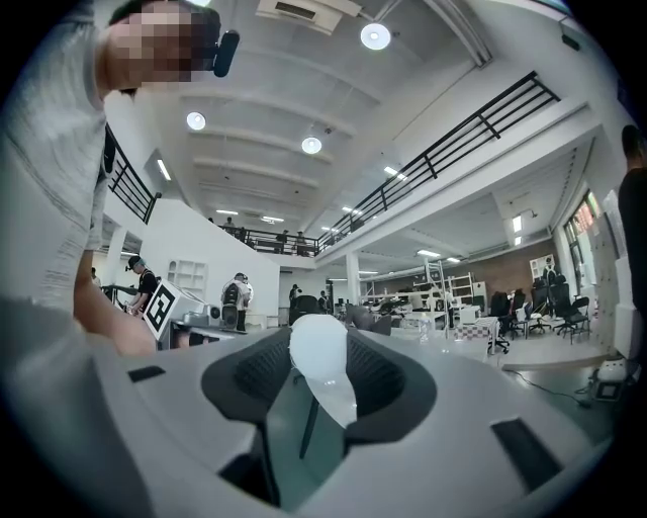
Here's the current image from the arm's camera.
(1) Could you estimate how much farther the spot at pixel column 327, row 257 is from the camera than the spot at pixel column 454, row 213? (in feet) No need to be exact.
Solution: 10 feet
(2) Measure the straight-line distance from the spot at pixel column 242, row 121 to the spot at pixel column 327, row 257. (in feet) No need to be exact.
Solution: 18 feet
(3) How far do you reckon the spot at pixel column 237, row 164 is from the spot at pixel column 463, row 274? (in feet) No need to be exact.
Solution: 32 feet
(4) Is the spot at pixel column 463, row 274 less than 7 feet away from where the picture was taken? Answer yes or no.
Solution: No
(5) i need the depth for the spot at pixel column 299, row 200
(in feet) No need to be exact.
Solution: 24 feet
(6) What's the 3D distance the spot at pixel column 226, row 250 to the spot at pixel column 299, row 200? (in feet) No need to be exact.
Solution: 15 feet
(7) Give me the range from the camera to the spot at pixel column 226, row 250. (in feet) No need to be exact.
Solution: 12 feet
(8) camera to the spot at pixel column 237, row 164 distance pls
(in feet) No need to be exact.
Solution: 16 feet
